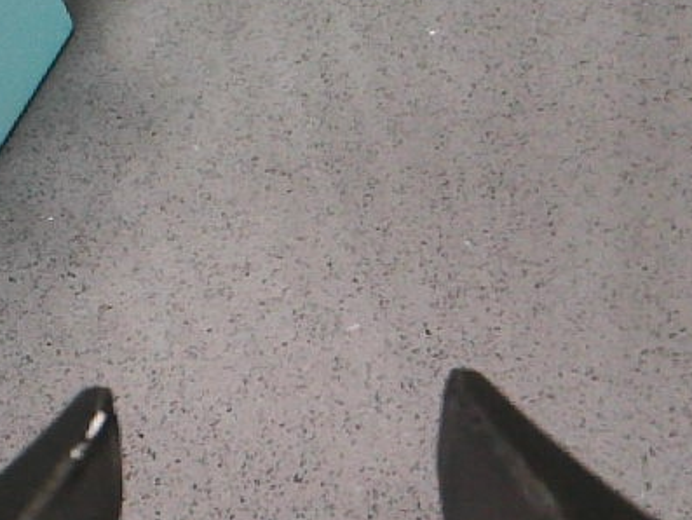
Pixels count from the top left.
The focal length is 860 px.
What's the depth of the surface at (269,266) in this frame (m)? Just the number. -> 0.42
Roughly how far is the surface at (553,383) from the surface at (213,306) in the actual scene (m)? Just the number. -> 0.16
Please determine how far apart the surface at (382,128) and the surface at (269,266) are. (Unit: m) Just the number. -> 0.10
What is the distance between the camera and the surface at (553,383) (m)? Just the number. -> 0.36
